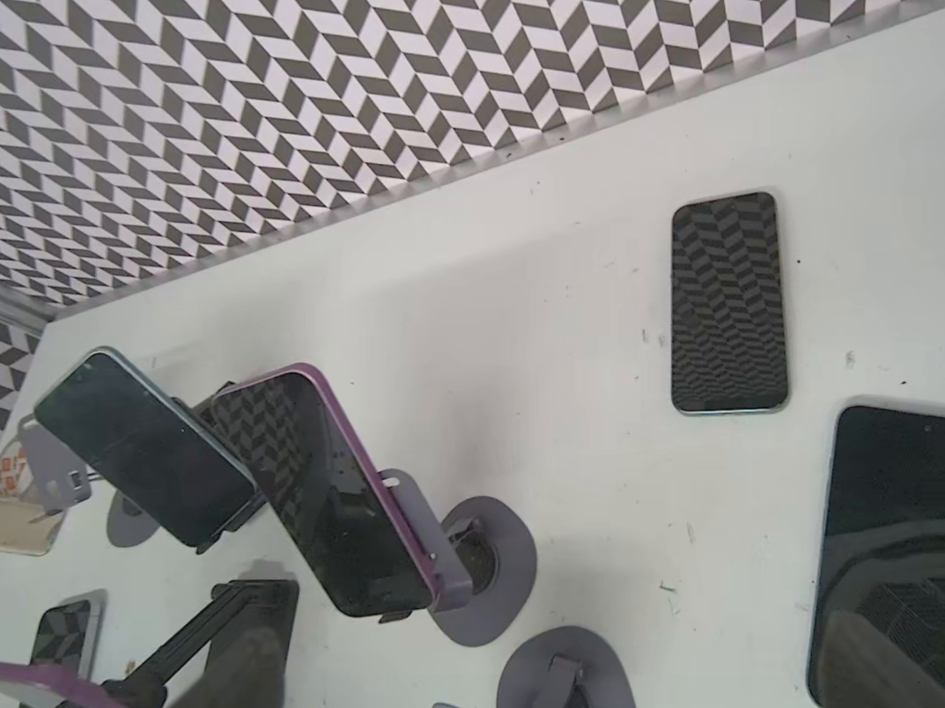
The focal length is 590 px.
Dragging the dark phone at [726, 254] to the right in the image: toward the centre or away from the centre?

away from the centre

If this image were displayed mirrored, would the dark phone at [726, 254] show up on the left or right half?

left

